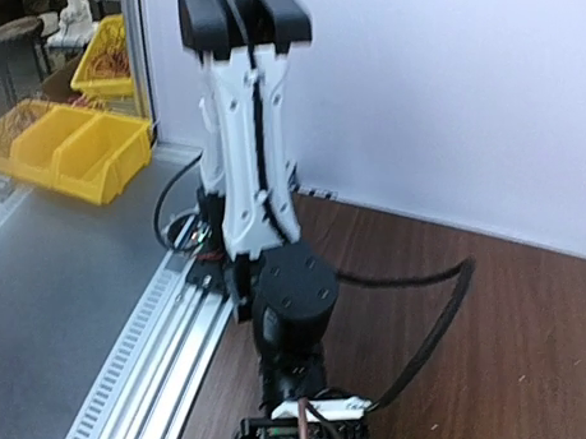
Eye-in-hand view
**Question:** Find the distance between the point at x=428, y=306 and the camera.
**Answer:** 59.5 cm.

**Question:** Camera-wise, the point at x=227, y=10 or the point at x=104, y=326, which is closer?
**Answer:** The point at x=227, y=10.

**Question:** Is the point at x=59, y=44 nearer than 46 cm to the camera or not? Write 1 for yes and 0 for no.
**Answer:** 0

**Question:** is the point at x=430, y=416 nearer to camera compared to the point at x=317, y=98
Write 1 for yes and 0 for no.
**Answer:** 1

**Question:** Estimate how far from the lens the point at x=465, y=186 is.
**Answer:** 72.4 cm.

